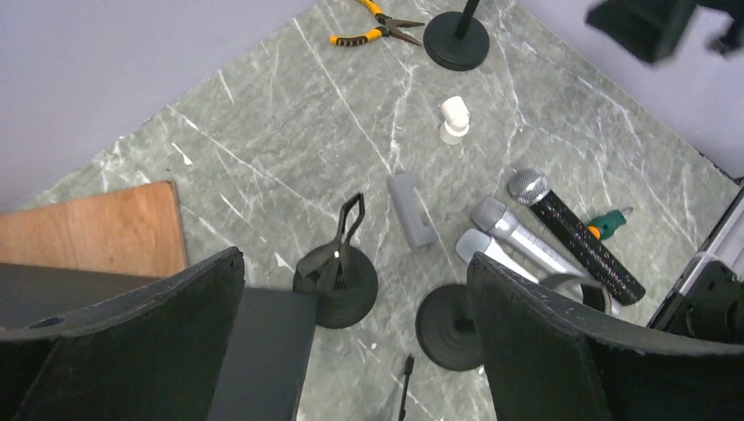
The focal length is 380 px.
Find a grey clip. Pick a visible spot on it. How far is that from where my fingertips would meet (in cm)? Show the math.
Where the fingertips would meet: at (355, 257), depth ≈ 14.9 cm
Grey clip: at (419, 232), depth ≈ 51.1 cm
Forward = object depth − fingertip depth = 51.1 − 14.9 = 36.2 cm
Right of the fingertips ≈ 7.2 cm
Down from the fingertips ≈ 1.0 cm
Total distance = √(forward² + right² + down²) = √(36.2² + 7.2² + 1.0²) = 36.9 cm
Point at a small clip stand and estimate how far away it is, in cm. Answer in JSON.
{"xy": [334, 274], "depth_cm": 28.7}
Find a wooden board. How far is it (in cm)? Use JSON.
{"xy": [110, 232], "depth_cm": 47.7}
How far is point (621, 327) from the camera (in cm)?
7.7
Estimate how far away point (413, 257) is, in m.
0.520
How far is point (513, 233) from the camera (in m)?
0.505
